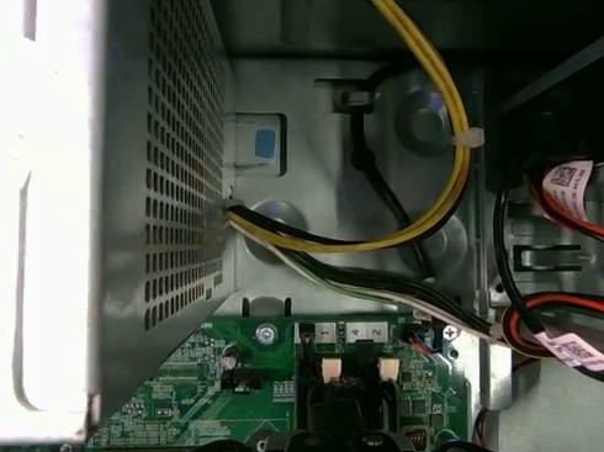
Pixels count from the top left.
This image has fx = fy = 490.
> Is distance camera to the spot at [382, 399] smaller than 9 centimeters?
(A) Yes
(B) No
(B)
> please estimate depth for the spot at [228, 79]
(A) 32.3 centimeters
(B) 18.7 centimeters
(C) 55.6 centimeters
(B)
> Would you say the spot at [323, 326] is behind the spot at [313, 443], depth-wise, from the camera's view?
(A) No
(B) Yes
(B)
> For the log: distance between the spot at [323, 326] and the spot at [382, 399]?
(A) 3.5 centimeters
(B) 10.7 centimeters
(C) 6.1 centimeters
(A)
